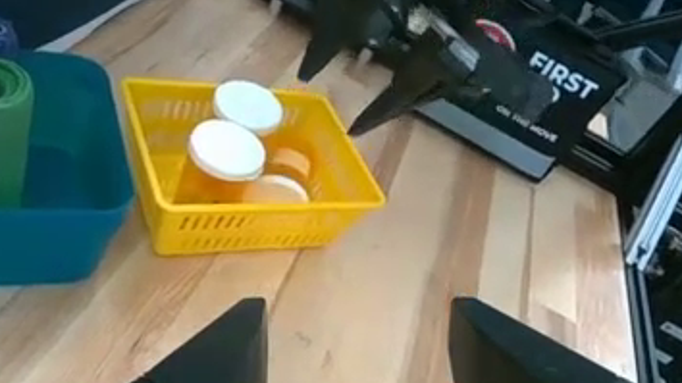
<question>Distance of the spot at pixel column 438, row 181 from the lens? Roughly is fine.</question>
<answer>56 centimeters</answer>
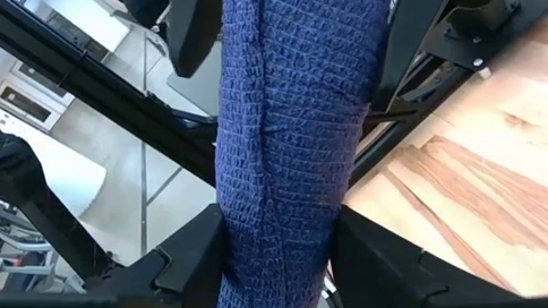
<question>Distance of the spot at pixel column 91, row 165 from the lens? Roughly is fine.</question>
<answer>426 centimeters</answer>
